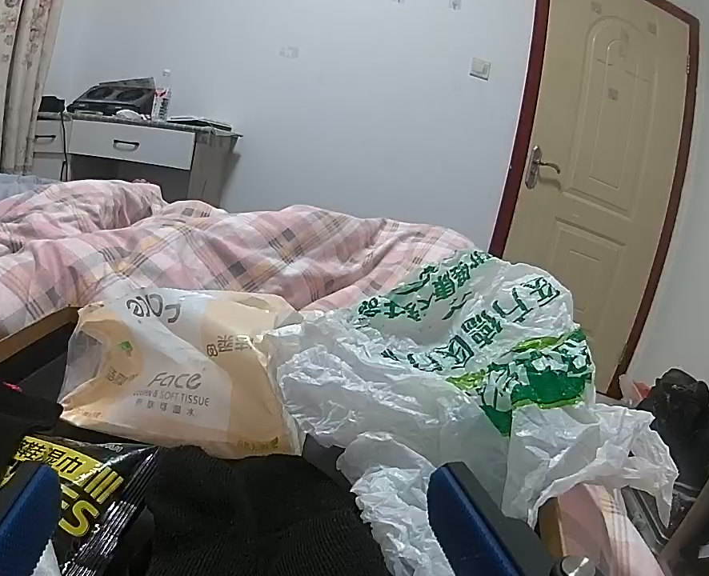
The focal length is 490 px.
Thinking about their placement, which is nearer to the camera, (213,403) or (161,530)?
(161,530)

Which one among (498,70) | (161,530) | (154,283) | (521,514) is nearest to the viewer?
(161,530)

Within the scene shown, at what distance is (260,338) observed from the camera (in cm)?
21.8

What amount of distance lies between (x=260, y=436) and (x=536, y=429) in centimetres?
12.7

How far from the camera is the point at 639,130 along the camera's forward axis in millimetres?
2006

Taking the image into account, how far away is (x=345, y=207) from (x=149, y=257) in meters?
1.865

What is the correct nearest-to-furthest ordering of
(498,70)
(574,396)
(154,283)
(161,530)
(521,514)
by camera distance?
(161,530) → (521,514) → (574,396) → (154,283) → (498,70)

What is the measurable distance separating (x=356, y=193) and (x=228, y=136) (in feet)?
2.066

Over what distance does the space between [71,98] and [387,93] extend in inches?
62.69

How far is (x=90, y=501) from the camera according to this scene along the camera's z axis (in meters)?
0.148

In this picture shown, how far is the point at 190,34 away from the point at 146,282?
6.970ft

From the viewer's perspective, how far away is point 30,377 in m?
0.292

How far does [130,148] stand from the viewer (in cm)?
180.0

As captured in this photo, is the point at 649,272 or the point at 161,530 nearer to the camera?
the point at 161,530

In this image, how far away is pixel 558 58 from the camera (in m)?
1.971

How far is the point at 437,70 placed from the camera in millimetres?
2059

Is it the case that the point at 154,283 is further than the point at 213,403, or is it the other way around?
the point at 154,283

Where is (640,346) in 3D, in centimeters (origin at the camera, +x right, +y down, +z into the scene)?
(148.2, 24.8, 220.4)

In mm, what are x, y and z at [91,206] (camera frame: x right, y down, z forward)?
(-336, -115, 574)

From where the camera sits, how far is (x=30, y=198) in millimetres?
560

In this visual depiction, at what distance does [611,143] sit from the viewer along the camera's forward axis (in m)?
2.042

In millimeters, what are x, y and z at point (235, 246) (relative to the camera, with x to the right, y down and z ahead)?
(-127, -45, 524)

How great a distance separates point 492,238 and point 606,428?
84.60 inches
